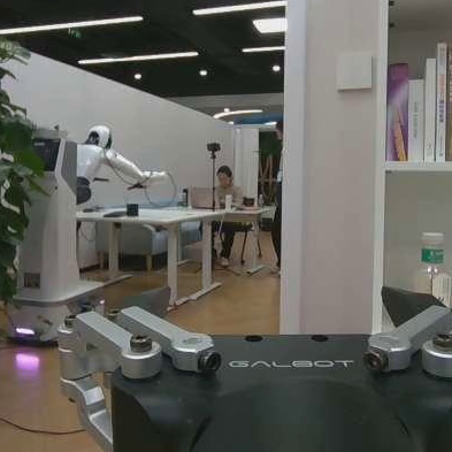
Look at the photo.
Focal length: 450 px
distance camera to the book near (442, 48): 88.7 cm
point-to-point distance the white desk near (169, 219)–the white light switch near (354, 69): 245.3 cm
